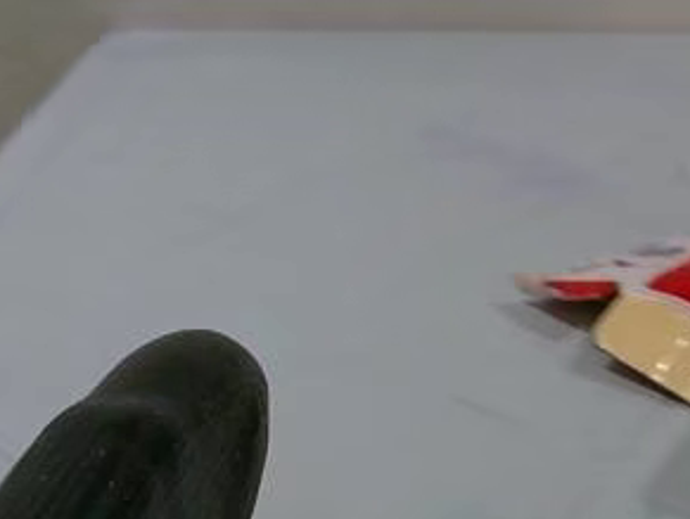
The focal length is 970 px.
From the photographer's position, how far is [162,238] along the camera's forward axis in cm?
42.6

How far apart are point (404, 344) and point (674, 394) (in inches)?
3.71

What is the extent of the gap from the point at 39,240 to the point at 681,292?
266 mm

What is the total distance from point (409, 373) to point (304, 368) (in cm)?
3.5

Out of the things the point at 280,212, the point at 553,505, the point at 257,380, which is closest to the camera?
the point at 257,380

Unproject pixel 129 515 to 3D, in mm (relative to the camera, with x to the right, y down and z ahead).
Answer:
(-15, 18, 70)

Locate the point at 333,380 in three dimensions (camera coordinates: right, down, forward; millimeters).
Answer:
(-3, 40, 315)

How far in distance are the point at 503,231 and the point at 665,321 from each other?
0.124m

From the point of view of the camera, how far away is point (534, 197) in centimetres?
47.0

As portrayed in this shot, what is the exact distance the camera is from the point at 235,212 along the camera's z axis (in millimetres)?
453

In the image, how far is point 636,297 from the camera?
1.078ft

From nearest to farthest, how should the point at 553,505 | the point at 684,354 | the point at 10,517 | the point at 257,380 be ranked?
1. the point at 10,517
2. the point at 257,380
3. the point at 553,505
4. the point at 684,354

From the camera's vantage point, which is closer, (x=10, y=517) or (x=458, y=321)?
(x=10, y=517)

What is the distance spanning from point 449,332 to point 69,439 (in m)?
0.274

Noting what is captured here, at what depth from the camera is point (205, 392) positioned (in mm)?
89

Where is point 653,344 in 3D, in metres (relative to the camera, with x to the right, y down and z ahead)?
(0.104, 0.029, 0.311)

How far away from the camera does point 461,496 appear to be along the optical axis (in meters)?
0.259

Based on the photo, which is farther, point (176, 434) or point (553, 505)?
point (553, 505)

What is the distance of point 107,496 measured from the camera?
0.230 ft

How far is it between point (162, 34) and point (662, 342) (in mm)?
678

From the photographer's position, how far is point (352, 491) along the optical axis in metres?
0.261

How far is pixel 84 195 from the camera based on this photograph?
475 millimetres

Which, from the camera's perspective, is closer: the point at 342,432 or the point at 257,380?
the point at 257,380
